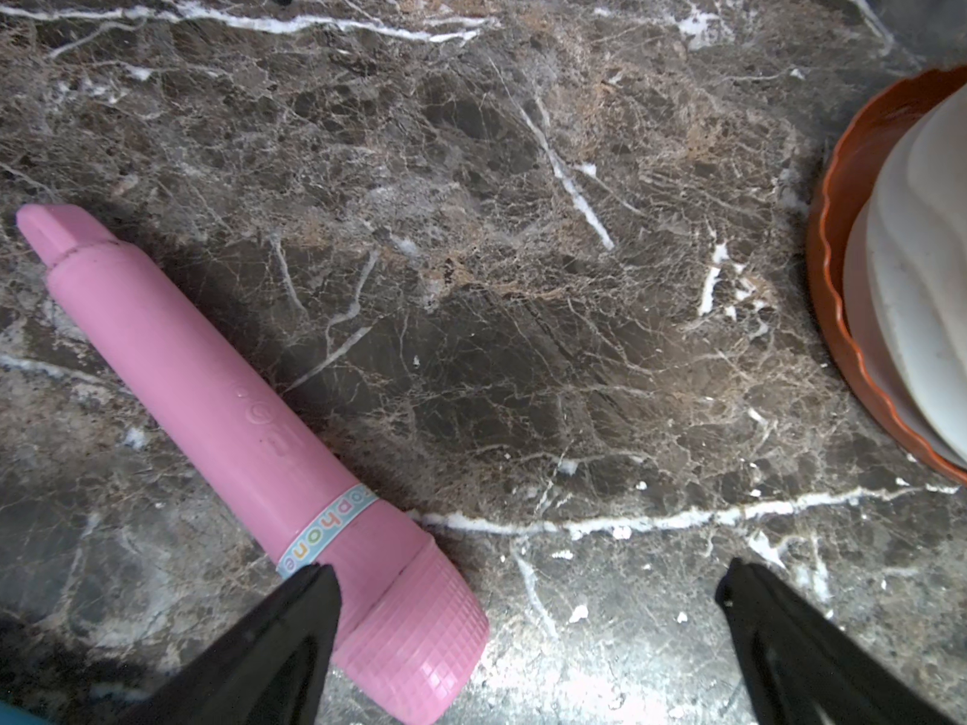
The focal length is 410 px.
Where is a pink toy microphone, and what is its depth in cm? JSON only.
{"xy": [414, 625], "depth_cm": 12.9}
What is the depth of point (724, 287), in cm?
20.6
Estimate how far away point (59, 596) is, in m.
0.154
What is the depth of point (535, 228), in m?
0.202
